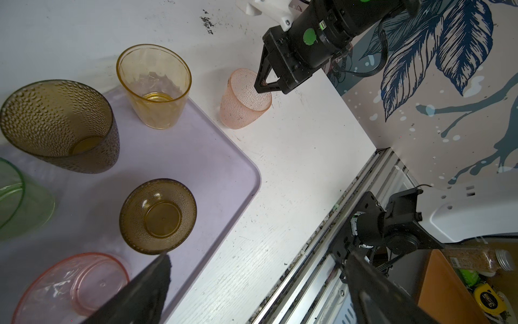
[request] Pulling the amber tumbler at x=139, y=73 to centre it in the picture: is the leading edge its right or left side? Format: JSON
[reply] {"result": "right"}
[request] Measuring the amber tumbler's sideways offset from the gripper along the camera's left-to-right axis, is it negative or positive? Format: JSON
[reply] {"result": "negative"}
